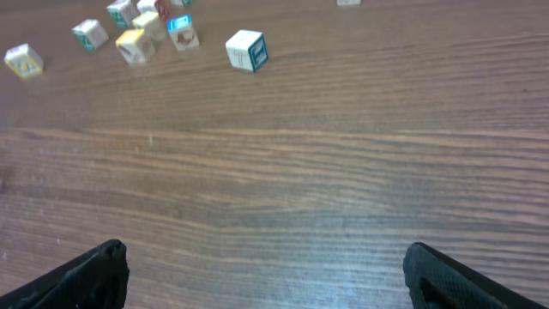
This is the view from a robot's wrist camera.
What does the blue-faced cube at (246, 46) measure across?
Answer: 4.2 centimetres
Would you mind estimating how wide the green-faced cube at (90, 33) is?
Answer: 3.8 centimetres
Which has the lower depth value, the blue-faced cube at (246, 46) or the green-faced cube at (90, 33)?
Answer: the blue-faced cube
